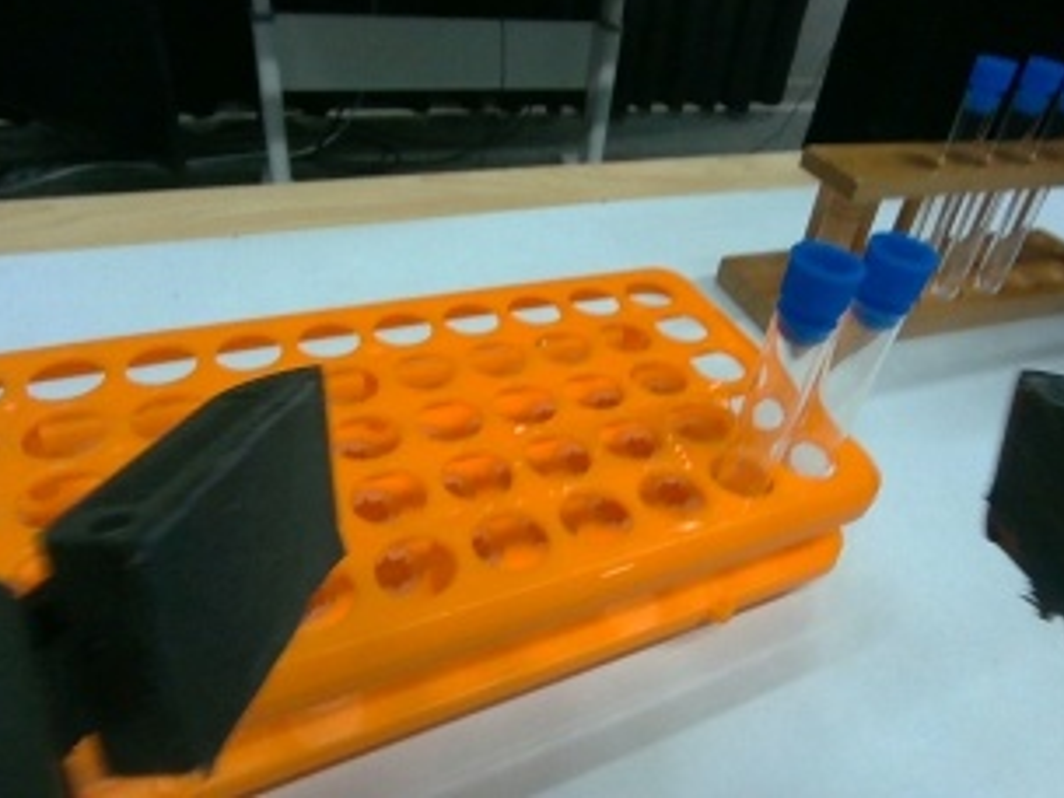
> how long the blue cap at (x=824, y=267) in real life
0.9 inches
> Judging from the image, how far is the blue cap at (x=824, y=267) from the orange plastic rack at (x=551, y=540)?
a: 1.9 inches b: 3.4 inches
b
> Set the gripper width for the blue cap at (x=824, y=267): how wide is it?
0.5 inches
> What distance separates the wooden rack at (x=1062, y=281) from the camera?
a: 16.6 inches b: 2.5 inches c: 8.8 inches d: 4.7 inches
a
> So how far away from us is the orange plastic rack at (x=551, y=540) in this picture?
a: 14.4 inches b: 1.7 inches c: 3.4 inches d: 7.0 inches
d
